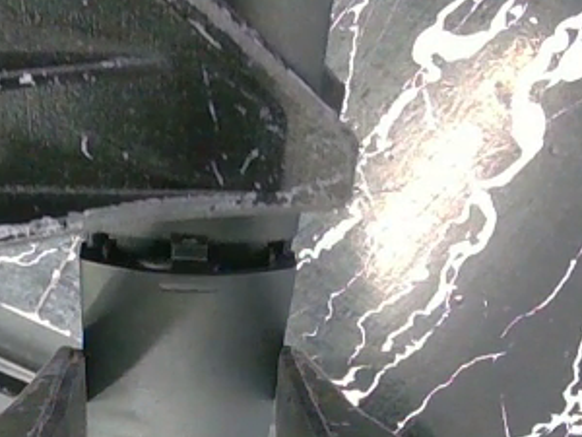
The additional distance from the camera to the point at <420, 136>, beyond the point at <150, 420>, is 150 mm.
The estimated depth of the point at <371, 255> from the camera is 315 mm.
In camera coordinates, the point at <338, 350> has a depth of 336 mm.
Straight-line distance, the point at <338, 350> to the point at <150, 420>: 199 mm.
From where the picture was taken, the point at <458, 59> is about 281 mm away.
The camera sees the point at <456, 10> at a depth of 274 mm.
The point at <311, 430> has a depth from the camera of 100 mm.
